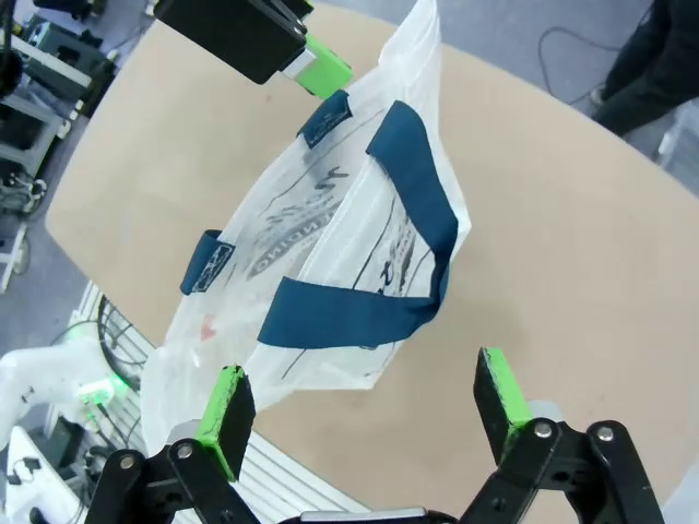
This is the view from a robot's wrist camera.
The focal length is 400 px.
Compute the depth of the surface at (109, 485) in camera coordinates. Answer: 7.3 cm
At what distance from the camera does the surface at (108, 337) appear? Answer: 72.8 cm
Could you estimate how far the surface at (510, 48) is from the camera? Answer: 147.0 cm
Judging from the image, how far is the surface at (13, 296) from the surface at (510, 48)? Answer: 286.8 cm
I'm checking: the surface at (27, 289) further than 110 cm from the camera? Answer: yep
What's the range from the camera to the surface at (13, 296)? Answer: 168.2 cm
